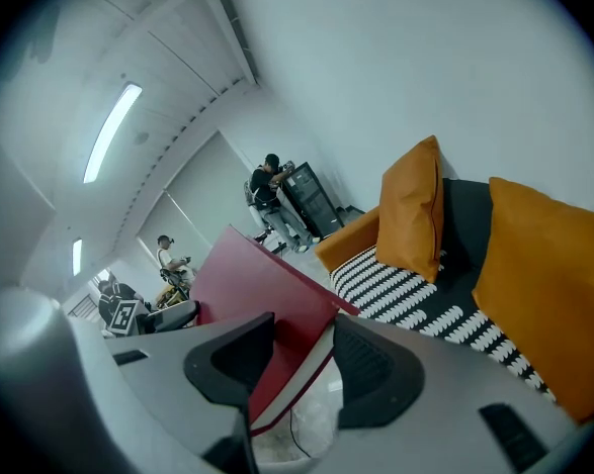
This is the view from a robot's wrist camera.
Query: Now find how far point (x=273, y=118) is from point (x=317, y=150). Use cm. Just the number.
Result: 89.1
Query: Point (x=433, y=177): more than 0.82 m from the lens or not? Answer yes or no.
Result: no
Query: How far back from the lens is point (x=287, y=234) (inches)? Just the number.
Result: 85.0
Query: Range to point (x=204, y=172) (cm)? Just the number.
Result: 248.9
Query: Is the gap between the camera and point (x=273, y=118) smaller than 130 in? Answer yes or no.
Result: yes
